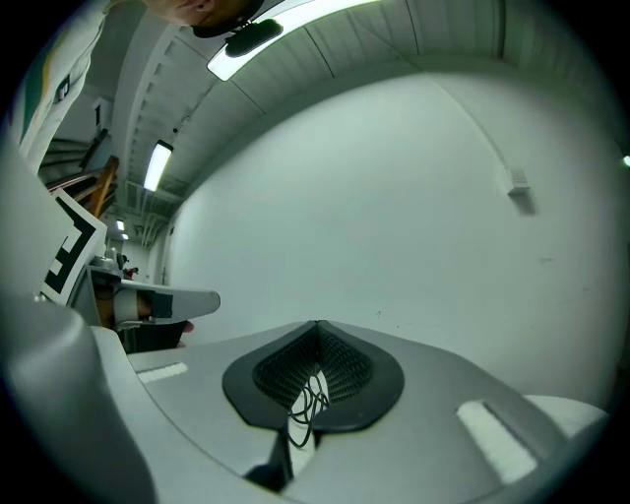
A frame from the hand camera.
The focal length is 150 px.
measured depth of point column 357, row 183	50.8 centimeters
straight-line distance point column 435, row 194 to point column 357, row 183	26.6 centimeters
depth reading for point column 309, row 154	66.2 centimeters
point column 435, row 194 depth (from camera)	37.1 centimeters
farther of point column 222, row 330 and point column 443, row 262	Point column 222, row 330
point column 321, row 379 observed depth	36.2 centimeters
depth to point column 228, row 260	82.1 centimeters
